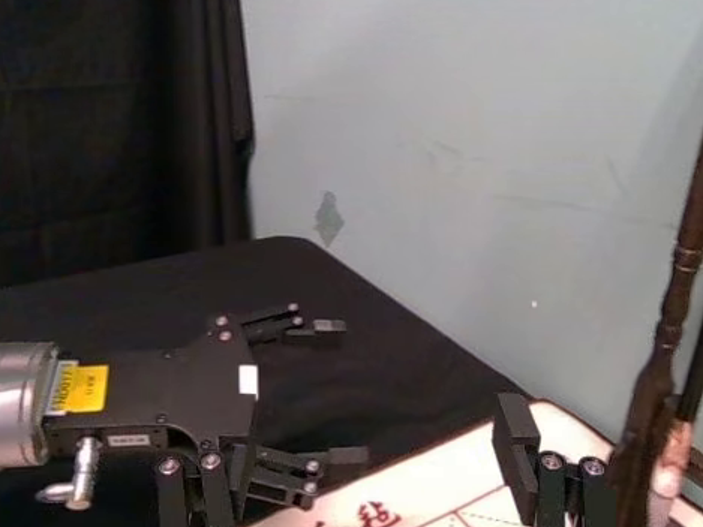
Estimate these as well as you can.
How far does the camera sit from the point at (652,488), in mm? 288 mm
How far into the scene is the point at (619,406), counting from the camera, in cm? 43.8 cm
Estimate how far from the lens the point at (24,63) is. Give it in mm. 740 mm
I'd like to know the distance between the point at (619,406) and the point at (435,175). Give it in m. 0.252 m
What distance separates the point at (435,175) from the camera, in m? 0.558 m
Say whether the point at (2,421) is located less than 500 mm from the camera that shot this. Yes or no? yes
